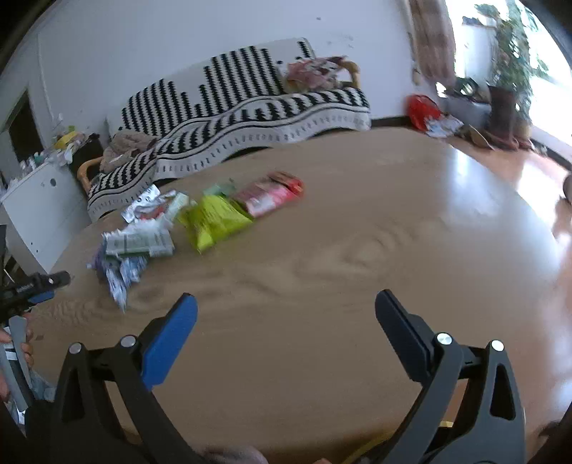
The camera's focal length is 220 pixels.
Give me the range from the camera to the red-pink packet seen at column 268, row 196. Roughly 28.7 centimetres.
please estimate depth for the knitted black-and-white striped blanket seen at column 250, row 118 Around 87.3 centimetres.
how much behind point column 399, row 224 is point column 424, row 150 Roughly 12.8 centimetres farther from the camera.
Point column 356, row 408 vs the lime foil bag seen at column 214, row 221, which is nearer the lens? The closer one is point column 356, row 408.
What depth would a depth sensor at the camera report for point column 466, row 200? Maybe 22.3 centimetres.
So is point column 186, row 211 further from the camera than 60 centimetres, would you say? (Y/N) N
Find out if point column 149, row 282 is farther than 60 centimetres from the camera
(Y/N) N
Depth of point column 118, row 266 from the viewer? The camera is 23.0 centimetres from point column 118, row 266.
